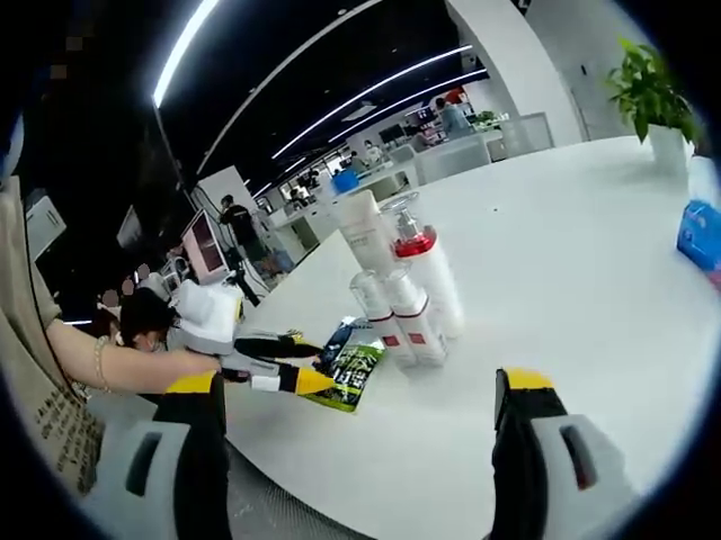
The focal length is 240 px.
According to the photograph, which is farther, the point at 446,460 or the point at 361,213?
the point at 361,213

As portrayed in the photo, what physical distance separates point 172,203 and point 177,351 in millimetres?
549

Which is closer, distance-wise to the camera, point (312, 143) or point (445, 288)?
point (445, 288)

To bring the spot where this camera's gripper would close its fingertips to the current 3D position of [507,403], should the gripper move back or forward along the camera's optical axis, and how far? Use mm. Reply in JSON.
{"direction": "back", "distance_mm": 61}

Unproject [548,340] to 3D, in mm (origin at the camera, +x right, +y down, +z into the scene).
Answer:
(187, 70, 171)

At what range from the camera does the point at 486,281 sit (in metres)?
0.300

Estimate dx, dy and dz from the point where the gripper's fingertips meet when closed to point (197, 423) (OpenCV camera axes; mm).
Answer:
(-68, -1, -72)

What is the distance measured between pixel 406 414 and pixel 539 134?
191.7 cm

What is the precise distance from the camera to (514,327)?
211 millimetres

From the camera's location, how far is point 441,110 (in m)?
3.235

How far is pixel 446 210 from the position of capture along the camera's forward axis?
61.8cm

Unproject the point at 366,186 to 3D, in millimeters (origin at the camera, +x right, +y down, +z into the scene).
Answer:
(94, -993, 2710)

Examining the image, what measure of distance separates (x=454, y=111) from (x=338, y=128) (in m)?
2.934

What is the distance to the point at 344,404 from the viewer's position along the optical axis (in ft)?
0.786

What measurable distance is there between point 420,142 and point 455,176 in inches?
127.66

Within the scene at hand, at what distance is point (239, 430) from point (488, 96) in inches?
233.98

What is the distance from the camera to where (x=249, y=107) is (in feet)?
8.743

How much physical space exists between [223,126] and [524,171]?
3.865 metres

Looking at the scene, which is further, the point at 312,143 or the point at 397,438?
the point at 312,143

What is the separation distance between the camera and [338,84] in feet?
10.409

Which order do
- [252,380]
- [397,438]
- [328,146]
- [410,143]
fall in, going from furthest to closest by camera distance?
1. [328,146]
2. [410,143]
3. [252,380]
4. [397,438]

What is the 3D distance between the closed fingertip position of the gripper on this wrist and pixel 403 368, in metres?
0.140

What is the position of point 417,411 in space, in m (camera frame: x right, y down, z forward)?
(0.056, 0.136, 0.192)

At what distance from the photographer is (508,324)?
22.0 cm

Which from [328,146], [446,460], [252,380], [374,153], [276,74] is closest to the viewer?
[446,460]

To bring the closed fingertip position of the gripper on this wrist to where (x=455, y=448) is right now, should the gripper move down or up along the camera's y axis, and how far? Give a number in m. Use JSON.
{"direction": "down", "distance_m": 0.091}

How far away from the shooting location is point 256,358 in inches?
9.23
